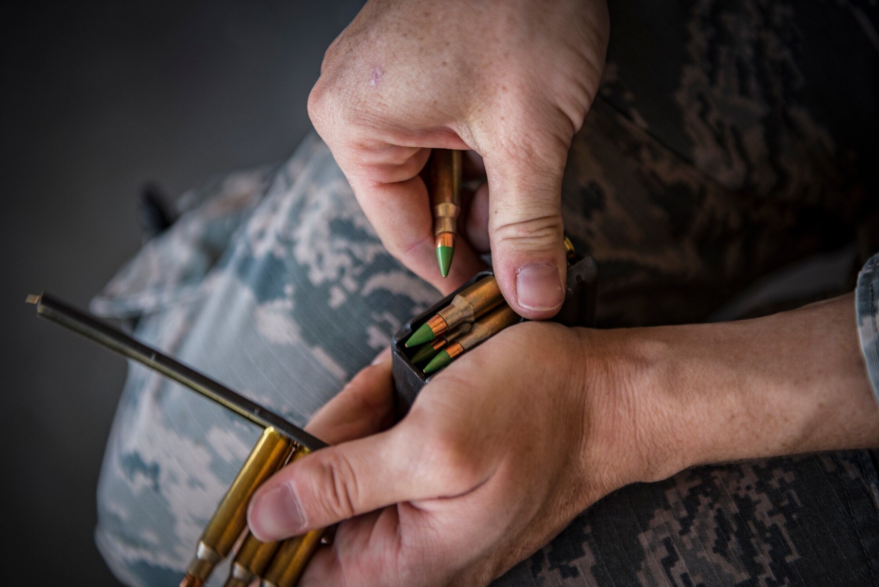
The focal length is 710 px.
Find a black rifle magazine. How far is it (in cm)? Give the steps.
Position in the image: (565, 316)
Opposite edges: (393, 369), (597, 279)
Span in the image = sqrt((597 - 393)^2 + (369 - 279)^2) = 223 px
Real span ≈ 6.1 cm
Depth = focal length * real span / span in the image = 710 * 6.1 / 223 = 19.4 cm
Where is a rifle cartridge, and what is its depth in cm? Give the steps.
Position in the image: (444, 203)
Opposite edges: (444, 148), (444, 276)
Span in the image = 276 - 148 = 128 px
Real span ≈ 3.9 cm
Depth = focal length * real span / span in the image = 710 * 3.9 / 128 = 21.6 cm
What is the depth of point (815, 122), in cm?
24.2
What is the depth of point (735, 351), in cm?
18.8
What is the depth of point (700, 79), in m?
0.24
